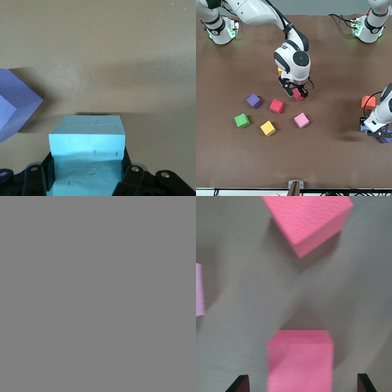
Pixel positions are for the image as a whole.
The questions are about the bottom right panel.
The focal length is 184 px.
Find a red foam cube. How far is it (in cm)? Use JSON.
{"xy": [300, 367], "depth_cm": 16.4}
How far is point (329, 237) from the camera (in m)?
0.21
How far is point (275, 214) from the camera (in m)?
0.15
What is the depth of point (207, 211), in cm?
20.9
